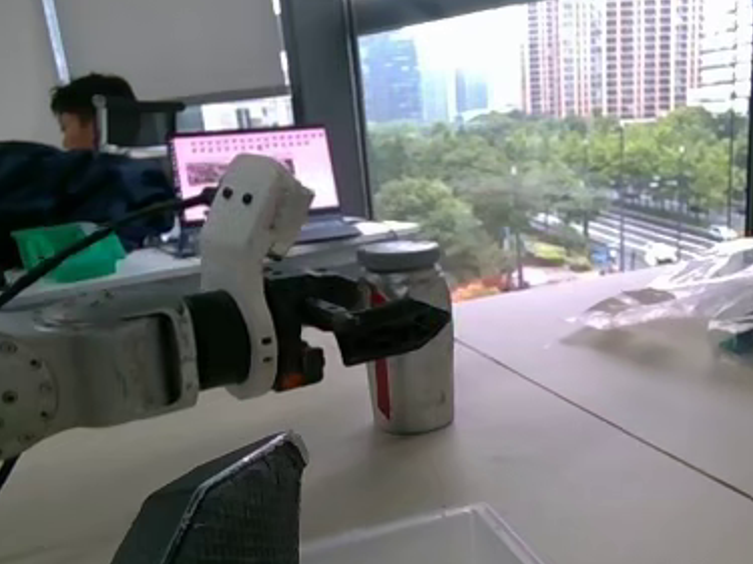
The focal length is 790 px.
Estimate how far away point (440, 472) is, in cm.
41.9
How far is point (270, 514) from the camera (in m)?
0.091
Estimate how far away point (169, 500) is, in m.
0.078
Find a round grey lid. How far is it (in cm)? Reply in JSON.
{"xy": [394, 255], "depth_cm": 46.1}
